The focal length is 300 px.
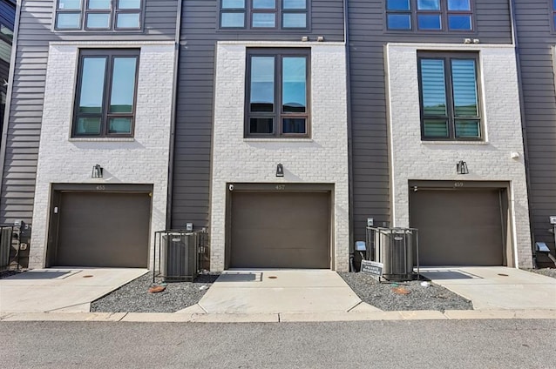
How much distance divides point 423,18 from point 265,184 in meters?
6.33

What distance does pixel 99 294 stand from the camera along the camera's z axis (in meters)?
5.52

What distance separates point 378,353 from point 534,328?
2.39m

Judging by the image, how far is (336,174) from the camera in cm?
768

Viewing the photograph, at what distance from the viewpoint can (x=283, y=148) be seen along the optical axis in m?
7.75

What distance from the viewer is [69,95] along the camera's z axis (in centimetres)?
802

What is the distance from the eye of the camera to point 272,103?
26.3 ft

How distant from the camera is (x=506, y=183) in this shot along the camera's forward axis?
7816 mm

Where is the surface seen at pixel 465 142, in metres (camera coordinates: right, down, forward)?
(4.87, -1.10, 7.87)

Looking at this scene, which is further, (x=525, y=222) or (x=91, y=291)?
(x=525, y=222)

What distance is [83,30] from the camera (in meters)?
8.27

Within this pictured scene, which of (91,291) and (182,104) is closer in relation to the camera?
(91,291)

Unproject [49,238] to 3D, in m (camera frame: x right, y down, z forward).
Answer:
(-5.75, 1.35, 7.63)

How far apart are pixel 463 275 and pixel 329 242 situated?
3060 mm

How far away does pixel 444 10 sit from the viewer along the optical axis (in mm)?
8413

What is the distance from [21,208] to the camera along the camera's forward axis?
7.73 m

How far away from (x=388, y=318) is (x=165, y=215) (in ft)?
18.3

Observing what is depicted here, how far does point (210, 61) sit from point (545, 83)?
9050 millimetres

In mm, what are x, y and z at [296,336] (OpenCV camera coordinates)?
(237, 1920, 3836)

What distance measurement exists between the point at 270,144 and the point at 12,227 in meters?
6.68

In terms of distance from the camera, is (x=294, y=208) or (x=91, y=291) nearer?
(x=91, y=291)
